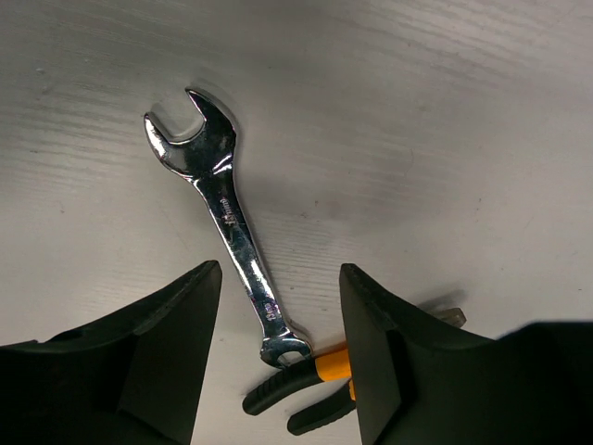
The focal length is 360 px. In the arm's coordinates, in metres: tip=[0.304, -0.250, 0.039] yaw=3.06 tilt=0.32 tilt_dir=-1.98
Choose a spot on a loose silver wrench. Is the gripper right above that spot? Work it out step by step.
Loose silver wrench: at (227, 218)
Going straight down, the gripper lands at: (276, 246)
Offset right in the picture ≈ -0.020 m
Offset up in the picture ≈ 0.016 m
Picture right, in the arm's axes = (cos(yaw), sin(yaw)) = (cos(3.06), sin(3.06)) = (-0.997, 0.082)
Picture up, in the arm's axes = (-sin(yaw), cos(yaw)) = (-0.082, -0.997)
Move = offset right * picture right + offset up * picture up = -0.020 * (-0.997, 0.082) + 0.016 * (-0.082, -0.997) = (0.019, -0.018) m
Goal = tip + move = (0.304, -0.250) + (0.019, -0.018) = (0.323, -0.268) m
Distance to move = sqrt(0.019^2 + (-0.018)^2) = 0.026 m
Lined up (within 0.02 m)? 0.026 >= 0.02, so no
